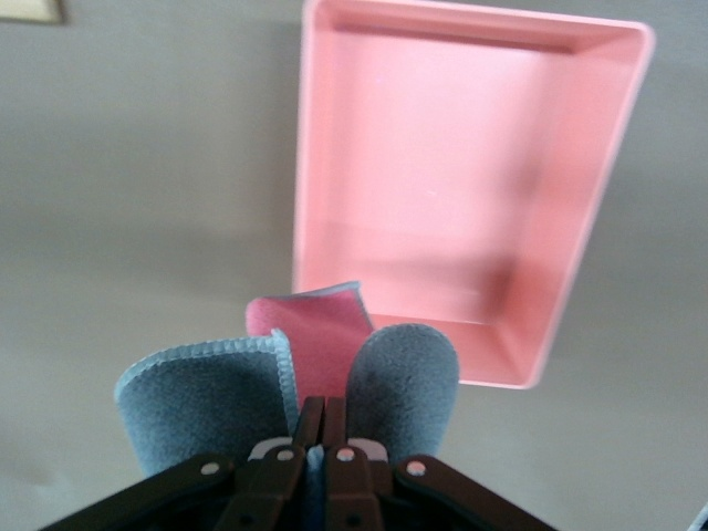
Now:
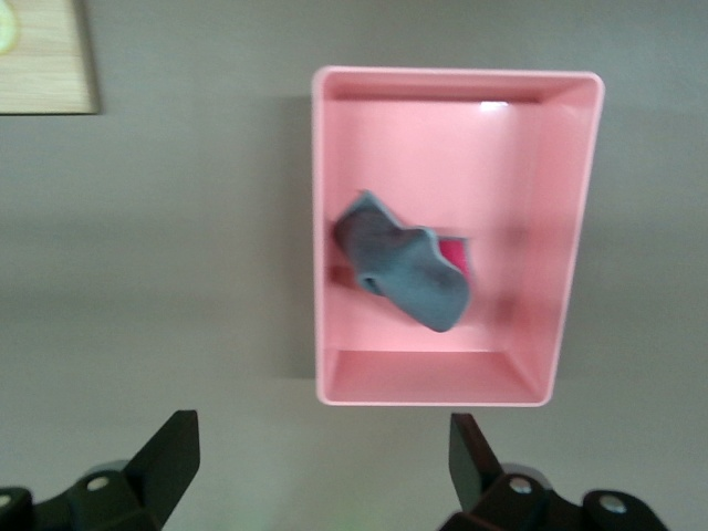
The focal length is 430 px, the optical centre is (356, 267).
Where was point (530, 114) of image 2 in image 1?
[560, 66]
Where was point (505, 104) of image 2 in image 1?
[532, 52]
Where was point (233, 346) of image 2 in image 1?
[213, 294]
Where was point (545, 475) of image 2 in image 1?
[521, 444]
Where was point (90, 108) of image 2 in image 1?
[51, 16]
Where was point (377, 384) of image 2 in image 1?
hidden
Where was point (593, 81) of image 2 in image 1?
[640, 32]
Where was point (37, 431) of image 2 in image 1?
[16, 359]
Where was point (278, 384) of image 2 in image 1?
hidden
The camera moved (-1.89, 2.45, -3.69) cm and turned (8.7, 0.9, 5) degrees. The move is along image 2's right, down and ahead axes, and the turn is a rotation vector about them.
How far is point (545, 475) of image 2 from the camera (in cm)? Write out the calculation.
Match in image 1: (521, 444)
Lens distortion: small
Corrected for the turn = (521, 444) rotated by (-8.7, -0.9, -5) degrees = (544, 508)
Parallax in y = 508 - 475 = 33 px
Pixels from centre = 508 - 267 = 241 px
Depth = (focal length · move down - pixels from centre · move ahead) / parallax = (430 · 2.45 - 241 · (-3.69)) / 33 = (1053.5 - (-889.29)) / 33 = 1942.79 / 33 = 58.9 cm
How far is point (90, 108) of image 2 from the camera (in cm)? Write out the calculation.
Match in image 1: (51, 16)
Lens distortion: small
Corrected for the turn = (51, 16) rotated by (-8.7, -0.9, -5) degrees = (45, 120)
Parallax in x = 45 - 90 = -45 px
Pixels from centre = 45 - 356 = -311 px
Depth = (focal length · move right - pixels from centre · move ahead) / parallax = (430 · (-1.89) - (-311) · (-3.69)) / (-45) = (-812.7 - 1147.59) / (-45) = -1960.29 / (-45) = 43.6 cm
